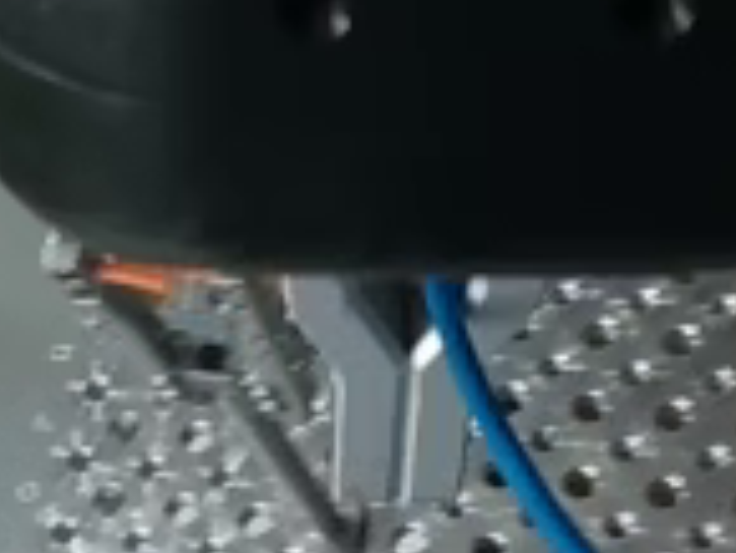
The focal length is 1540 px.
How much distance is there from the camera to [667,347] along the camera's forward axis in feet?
1.295

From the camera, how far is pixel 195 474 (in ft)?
1.302

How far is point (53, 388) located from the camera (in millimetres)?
415

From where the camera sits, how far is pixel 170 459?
400 millimetres

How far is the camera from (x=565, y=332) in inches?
15.66

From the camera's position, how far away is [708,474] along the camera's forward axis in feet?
1.234

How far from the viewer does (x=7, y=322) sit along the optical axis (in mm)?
427

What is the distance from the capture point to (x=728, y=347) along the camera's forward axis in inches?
15.34

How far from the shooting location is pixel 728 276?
1.303ft
